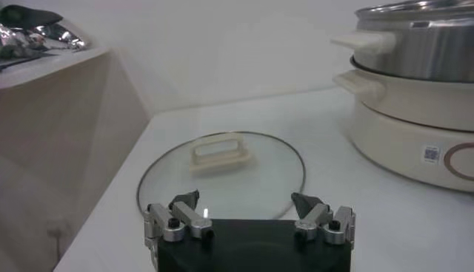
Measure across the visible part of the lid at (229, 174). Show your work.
Real size: about 28.1 cm
Edges: (145, 173), (305, 176)
Size in pixels = sqrt((305 - 145)^2 + (176 - 173)^2) = 160 px
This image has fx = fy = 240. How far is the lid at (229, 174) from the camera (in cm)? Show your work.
Distance = focal length * real size / size in pixels = 240 * 28.1 / 160 = 42.1 cm
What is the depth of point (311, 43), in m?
0.654
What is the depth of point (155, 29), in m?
0.624
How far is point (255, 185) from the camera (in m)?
0.381
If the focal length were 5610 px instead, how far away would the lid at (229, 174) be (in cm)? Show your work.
Distance = focal length * real size / size in pixels = 5610 * 28.1 / 160 = 985.3 cm
